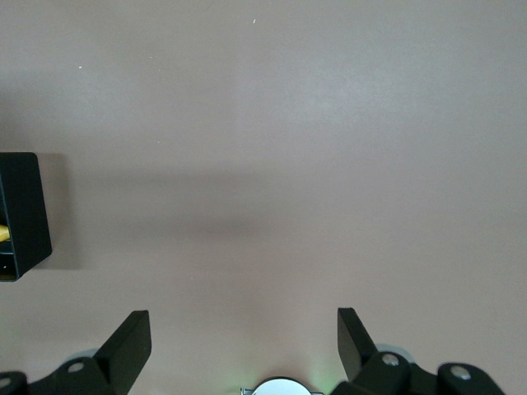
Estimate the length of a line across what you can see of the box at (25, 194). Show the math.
Real size: about 22.8 cm
Edge pixels: (25, 152), (25, 271)
Apparent size = 271 - 152 = 119 px
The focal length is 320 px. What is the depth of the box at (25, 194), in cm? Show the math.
Depth = focal length * real size / apparent size = 320 * 22.8 / 119 = 61.3 cm
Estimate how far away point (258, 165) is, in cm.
61.7
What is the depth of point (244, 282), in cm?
67.2
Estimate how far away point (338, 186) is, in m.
0.62
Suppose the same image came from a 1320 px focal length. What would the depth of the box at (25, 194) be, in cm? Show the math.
Depth = focal length * real size / apparent size = 1320 * 22.8 / 119 = 252.9 cm
